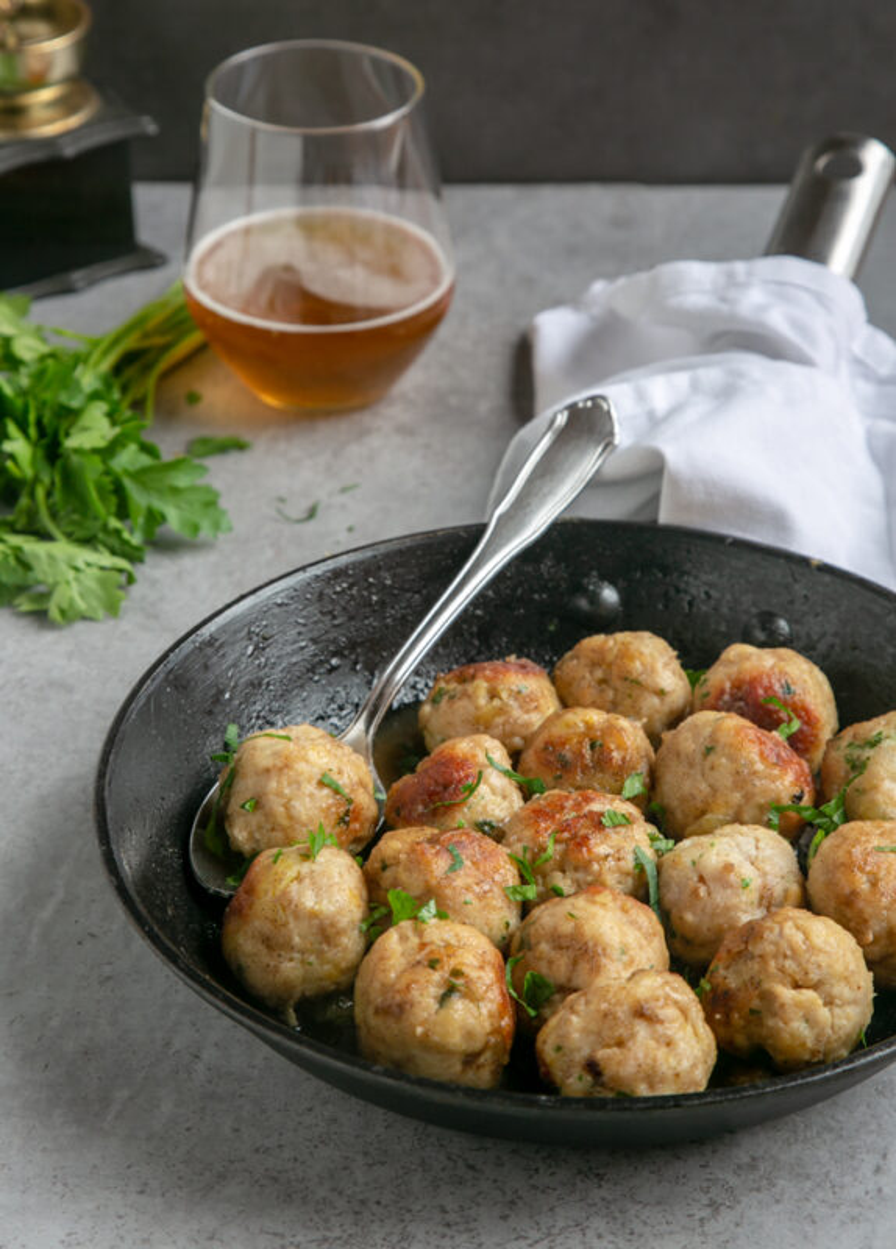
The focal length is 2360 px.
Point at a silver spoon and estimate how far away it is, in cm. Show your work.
Position in the image: (494, 550)
Edge pixels: (203, 887), (611, 409)
Size in the image = sqrt((611 - 203)^2 + (887 - 409)^2) = 628 px
True size: about 17.6 cm
Distance = focal length * true size / size in the image = 2360 * 17.6 / 628 = 66.1 cm
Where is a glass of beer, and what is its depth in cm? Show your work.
Position in the image: (316, 224)
Edge pixels: (312, 39), (322, 408)
Size in the image = sqrt((322 - 312)^2 + (408 - 39)^2) = 369 px
True size: about 11.7 cm
Distance = focal length * true size / size in the image = 2360 * 11.7 / 369 = 74.8 cm
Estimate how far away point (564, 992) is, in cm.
54.0
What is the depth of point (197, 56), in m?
0.934
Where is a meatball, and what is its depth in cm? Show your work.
Position in the image: (297, 925)
Edge pixels: (266, 1004), (328, 846)
Size in the image = sqrt((328 - 266)^2 + (1004 - 846)^2) = 170 px
True size: about 4.0 cm
Distance = focal length * true size / size in the image = 2360 * 4.0 / 170 = 55.5 cm
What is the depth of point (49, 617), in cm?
70.8
